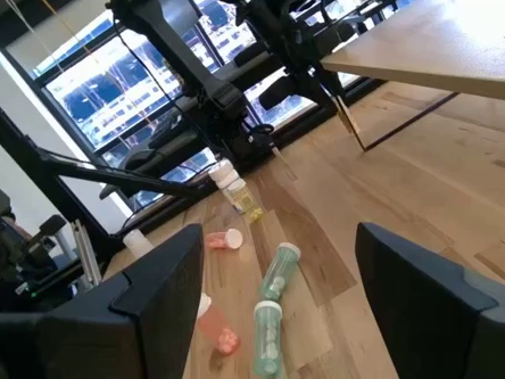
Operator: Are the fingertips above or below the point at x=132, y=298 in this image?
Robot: above
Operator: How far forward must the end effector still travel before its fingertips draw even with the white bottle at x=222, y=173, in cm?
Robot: about 42.2 centimetres
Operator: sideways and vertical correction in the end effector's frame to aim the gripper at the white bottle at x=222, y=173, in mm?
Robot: 53 millimetres left, then 136 millimetres down
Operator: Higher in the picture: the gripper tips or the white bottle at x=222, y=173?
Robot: the white bottle at x=222, y=173
